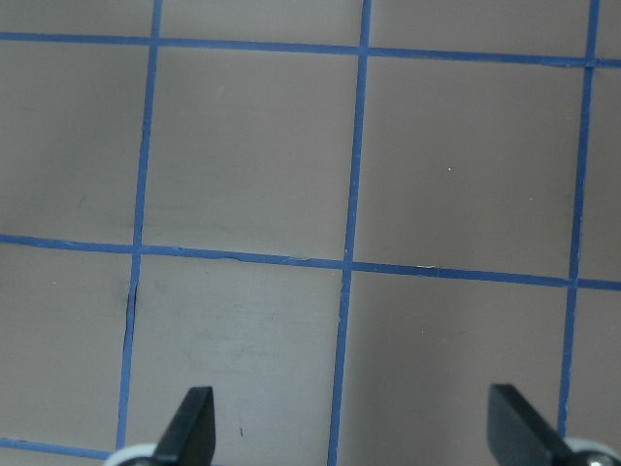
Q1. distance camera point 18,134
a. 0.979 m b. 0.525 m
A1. b

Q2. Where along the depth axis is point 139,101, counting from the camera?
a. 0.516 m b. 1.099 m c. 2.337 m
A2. a

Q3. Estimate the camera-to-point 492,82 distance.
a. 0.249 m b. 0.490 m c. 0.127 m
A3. b

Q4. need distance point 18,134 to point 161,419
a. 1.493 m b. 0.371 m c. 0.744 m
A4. b

